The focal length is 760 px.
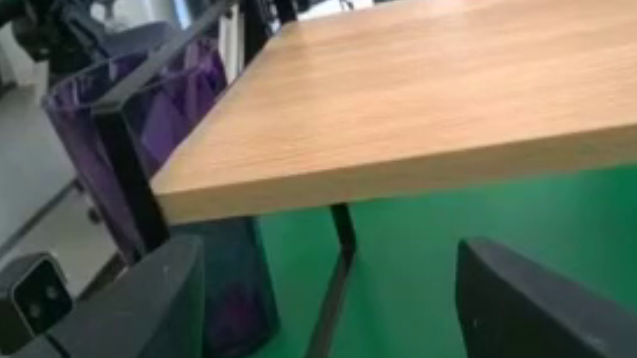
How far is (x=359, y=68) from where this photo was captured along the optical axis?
30.0cm

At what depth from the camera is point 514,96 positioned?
9.27 inches

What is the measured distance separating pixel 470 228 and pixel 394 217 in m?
0.06

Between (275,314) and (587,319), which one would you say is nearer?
(587,319)

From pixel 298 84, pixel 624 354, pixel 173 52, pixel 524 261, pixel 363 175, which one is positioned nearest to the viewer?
pixel 624 354

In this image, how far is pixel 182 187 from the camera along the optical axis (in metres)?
0.24

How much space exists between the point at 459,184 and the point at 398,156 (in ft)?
0.06

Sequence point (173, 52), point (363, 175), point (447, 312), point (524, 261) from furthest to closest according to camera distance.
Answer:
point (447, 312)
point (173, 52)
point (363, 175)
point (524, 261)

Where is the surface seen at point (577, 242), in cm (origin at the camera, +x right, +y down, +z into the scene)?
(13.9, 3.4, 41.8)

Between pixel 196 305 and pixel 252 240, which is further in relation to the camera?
pixel 252 240

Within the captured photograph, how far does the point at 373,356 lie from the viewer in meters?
0.38

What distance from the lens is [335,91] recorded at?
28.1 centimetres

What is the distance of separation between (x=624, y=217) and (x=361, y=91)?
0.737ft

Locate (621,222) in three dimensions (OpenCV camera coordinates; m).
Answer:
(0.166, 0.023, 0.426)

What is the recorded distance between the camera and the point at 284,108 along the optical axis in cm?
28.0

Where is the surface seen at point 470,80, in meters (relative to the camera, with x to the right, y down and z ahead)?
(0.051, -0.033, 0.257)

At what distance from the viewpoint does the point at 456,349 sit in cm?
36.4

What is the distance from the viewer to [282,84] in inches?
12.10

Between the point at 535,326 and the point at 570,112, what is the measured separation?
14.1 centimetres

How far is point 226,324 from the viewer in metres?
0.40

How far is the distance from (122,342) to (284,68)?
26.3 centimetres

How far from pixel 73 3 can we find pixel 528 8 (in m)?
0.66

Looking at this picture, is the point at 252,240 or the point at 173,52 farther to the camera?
the point at 252,240
